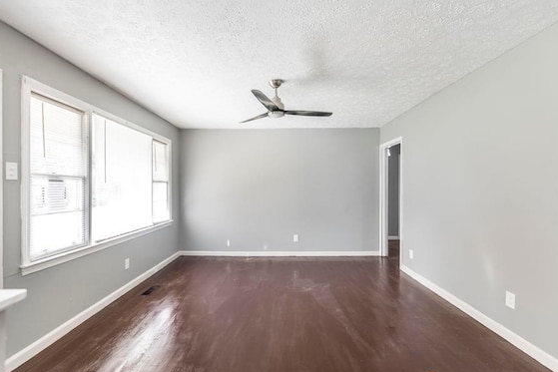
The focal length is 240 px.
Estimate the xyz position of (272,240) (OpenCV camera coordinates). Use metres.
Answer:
(-0.14, 1.09, 4.74)

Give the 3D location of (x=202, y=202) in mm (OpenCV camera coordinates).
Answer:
(-1523, 340, 4748)

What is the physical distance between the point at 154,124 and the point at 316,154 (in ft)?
9.57

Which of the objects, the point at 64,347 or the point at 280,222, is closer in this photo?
the point at 64,347

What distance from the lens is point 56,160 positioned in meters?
2.19

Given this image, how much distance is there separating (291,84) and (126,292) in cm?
330

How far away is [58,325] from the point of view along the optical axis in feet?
6.95

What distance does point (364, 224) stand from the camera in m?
4.73

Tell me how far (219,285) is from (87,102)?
266 centimetres

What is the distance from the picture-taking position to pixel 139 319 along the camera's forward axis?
243cm

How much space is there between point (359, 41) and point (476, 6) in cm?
75

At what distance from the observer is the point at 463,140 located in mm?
2628

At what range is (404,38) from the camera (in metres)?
1.93

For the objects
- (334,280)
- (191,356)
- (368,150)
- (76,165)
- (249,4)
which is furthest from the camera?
(368,150)

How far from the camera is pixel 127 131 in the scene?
3.20 m

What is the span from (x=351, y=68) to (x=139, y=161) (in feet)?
10.1

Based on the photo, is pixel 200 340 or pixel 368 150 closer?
pixel 200 340

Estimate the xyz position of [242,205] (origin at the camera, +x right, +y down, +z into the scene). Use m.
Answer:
(-0.73, 0.40, 4.73)

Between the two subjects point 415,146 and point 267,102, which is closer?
point 267,102

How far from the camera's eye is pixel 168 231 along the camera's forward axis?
431cm

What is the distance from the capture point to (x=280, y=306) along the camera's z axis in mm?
2714

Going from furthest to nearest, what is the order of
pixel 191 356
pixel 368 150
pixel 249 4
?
pixel 368 150, pixel 191 356, pixel 249 4

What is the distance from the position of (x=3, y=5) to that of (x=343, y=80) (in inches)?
108
